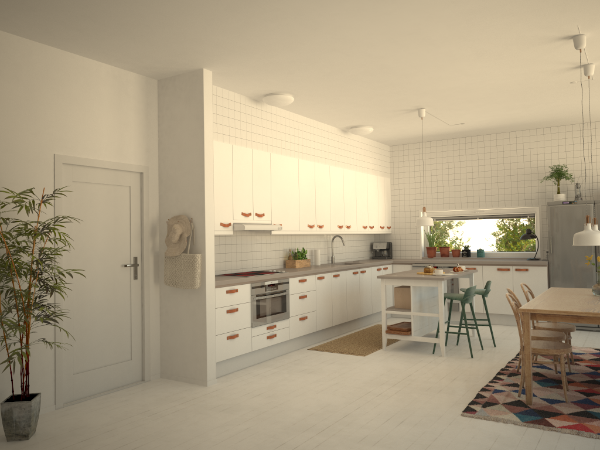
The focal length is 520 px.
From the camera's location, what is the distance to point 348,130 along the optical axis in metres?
7.68

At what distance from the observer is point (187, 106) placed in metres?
4.88

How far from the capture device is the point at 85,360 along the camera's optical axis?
4388 mm

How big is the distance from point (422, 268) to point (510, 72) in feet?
12.4

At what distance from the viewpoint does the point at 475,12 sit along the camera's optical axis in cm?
368

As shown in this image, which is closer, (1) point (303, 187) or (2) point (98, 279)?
(2) point (98, 279)

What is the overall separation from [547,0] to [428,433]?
3.03m

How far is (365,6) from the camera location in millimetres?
3551

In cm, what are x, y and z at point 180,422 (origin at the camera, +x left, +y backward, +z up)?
(87, -378, -146)

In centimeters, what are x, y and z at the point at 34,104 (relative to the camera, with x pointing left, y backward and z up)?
(207, -405, 91)

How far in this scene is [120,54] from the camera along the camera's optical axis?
4.39m

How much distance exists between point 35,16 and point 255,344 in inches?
138

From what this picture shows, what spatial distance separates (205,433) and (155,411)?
2.18 ft

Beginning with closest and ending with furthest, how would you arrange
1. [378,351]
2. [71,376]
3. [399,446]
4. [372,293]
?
[399,446] → [71,376] → [378,351] → [372,293]

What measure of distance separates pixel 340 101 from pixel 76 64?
9.49 feet

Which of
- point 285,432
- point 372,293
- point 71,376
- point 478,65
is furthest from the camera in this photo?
point 372,293

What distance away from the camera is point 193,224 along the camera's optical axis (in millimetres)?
4797

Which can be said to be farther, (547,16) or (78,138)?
(78,138)

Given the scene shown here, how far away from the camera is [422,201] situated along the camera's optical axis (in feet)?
28.7

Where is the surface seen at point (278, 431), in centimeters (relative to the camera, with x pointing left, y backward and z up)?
(15, -356, -144)

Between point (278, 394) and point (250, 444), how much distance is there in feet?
3.54

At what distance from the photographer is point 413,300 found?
5.92m
